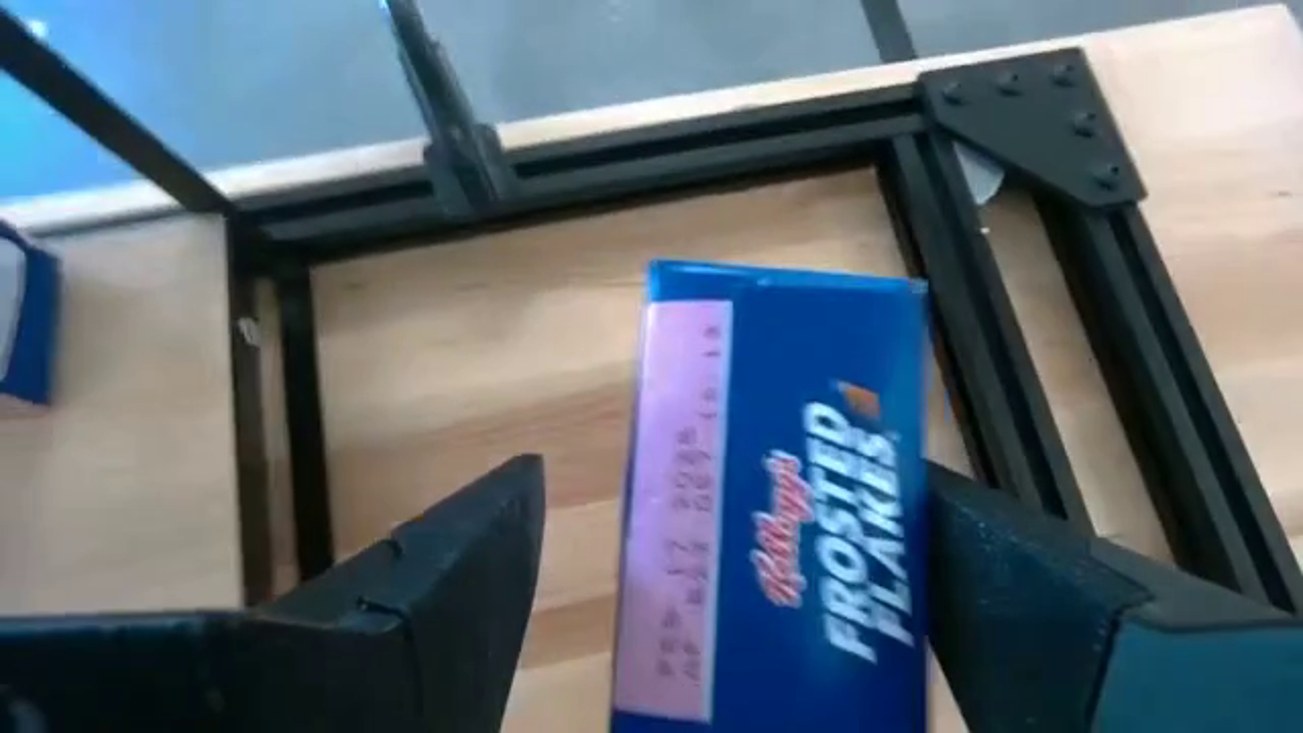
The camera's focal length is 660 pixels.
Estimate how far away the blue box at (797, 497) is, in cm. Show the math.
Actual span ≈ 4.0 cm
Edges: (626, 497), (923, 497)
Span in the image = 923 - 626 = 297 px
Depth = focal length · actual span / span in the image = 660 · 4.0 / 297 = 8.9 cm
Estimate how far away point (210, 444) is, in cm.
16.4
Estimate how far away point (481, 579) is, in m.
0.075
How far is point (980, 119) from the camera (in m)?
0.221
